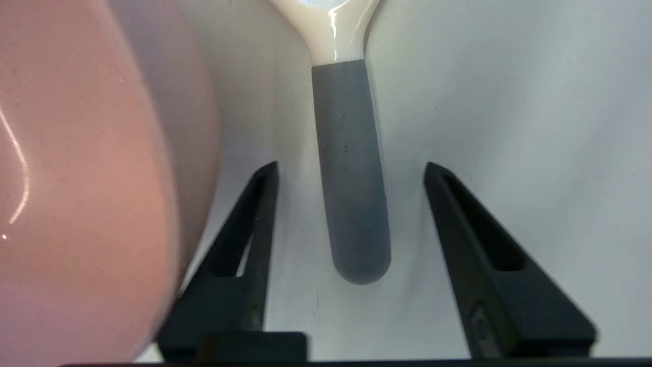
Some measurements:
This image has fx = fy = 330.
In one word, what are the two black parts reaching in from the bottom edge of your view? Fingers
Give the depth of the spot at (349, 168) relative to the camera. No need to be exact. Approximately 120 millimetres
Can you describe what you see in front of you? A utensil with a grey grip lies on a pale surface between two black gripper fingers, with a glossy pink rounded object at the left.
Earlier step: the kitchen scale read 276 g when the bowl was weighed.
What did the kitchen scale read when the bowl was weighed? 276 g
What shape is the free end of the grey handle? Rounded
What's the range from the camera to the point at (364, 164)? No need to be exact. Approximately 120 millimetres
